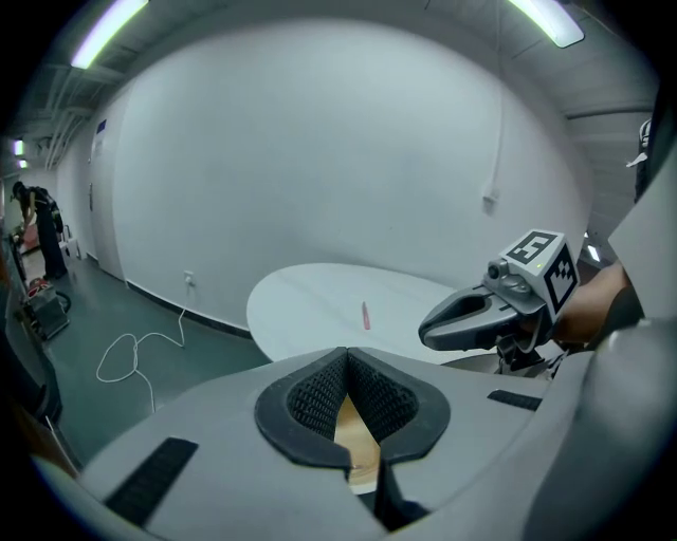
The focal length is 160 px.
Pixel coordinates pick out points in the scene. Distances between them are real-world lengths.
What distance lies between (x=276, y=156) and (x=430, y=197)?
0.78 metres

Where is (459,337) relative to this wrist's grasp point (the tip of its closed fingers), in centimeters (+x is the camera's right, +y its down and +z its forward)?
(11.1, 1.6, 2.4)

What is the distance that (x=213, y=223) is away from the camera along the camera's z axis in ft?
2.50

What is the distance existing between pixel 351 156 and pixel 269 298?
2.253 feet

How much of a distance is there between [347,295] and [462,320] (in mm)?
402

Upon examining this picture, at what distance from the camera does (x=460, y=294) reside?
19.1cm

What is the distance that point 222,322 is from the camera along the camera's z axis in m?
1.02

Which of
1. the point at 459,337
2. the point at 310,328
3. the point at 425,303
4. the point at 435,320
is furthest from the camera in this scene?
the point at 425,303

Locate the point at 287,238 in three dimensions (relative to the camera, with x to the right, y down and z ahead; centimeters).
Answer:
(-28.2, -16.1, 79.3)

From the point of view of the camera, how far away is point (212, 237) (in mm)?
793

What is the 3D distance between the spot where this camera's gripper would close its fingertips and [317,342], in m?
0.24

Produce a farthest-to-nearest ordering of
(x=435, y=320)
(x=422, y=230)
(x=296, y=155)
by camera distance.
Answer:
(x=422, y=230), (x=296, y=155), (x=435, y=320)

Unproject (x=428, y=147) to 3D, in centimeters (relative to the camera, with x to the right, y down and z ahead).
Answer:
(42.0, -59.1, 60.6)

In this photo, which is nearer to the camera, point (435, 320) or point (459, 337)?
point (459, 337)

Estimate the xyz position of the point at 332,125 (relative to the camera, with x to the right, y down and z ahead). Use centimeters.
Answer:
(-4.3, -66.6, 58.9)

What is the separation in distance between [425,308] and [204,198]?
1244 millimetres

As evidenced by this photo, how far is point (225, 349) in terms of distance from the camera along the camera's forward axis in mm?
938

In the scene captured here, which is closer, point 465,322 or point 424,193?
point 465,322

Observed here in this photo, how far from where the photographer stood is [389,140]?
0.61m

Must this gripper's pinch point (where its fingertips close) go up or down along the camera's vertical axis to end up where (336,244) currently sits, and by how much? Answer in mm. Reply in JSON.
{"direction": "up", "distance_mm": 179}

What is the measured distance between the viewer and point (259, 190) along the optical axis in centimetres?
70.5

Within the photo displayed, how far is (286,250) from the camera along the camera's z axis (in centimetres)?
81.8

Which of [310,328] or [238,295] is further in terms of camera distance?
[238,295]

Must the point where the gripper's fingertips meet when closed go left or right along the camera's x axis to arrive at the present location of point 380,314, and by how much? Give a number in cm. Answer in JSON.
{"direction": "right", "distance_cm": 10.8}

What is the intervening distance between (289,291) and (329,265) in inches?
11.30

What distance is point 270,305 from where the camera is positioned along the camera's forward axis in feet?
1.28

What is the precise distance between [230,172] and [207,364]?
1188 mm
